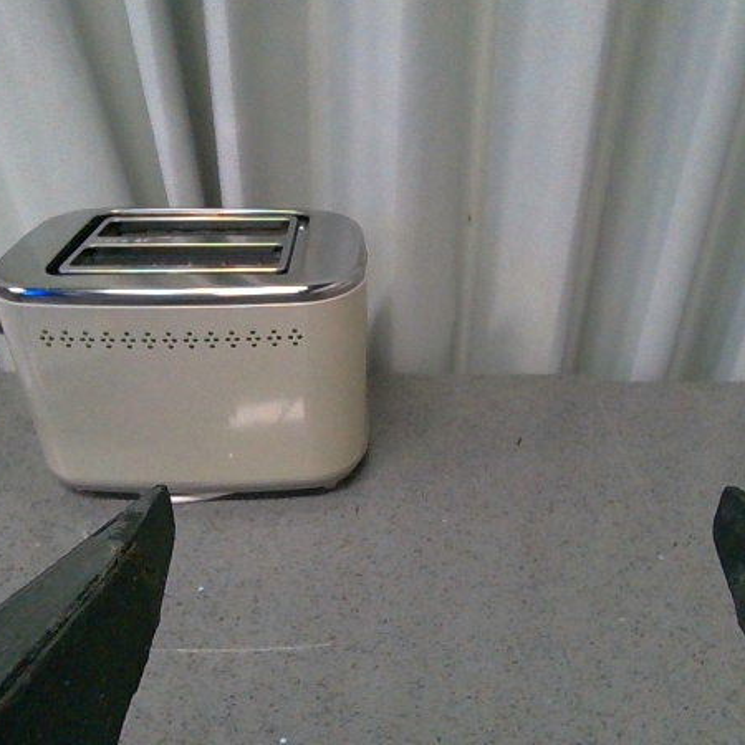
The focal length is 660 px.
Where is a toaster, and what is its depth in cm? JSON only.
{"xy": [186, 343], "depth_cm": 42.5}
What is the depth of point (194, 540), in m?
0.472
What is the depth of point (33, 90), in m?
0.523
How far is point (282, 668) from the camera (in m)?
0.384
